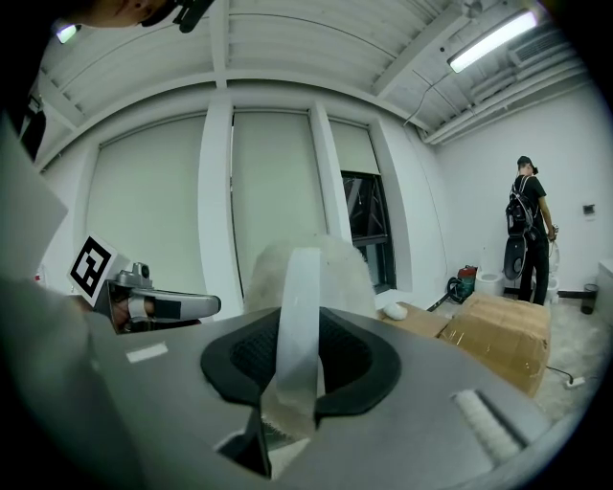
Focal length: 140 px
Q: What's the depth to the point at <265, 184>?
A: Approximately 1.18 m.
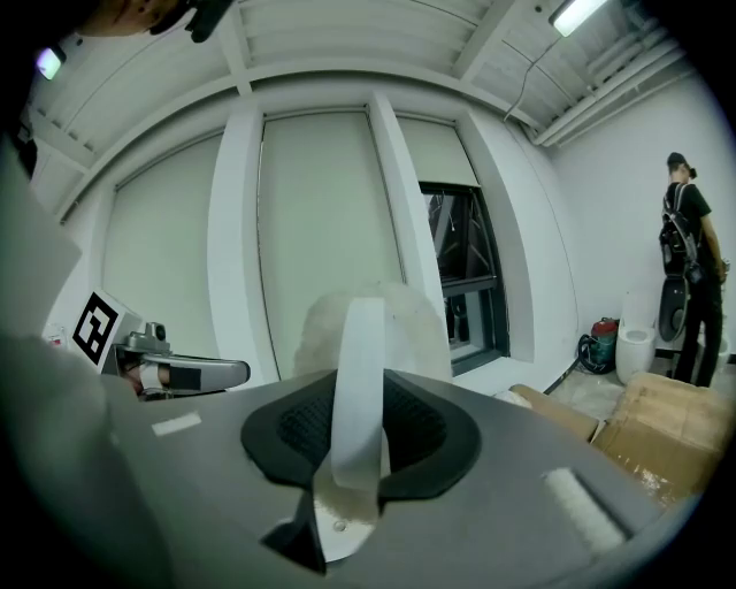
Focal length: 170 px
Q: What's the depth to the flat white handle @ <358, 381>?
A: Approximately 0.08 m.
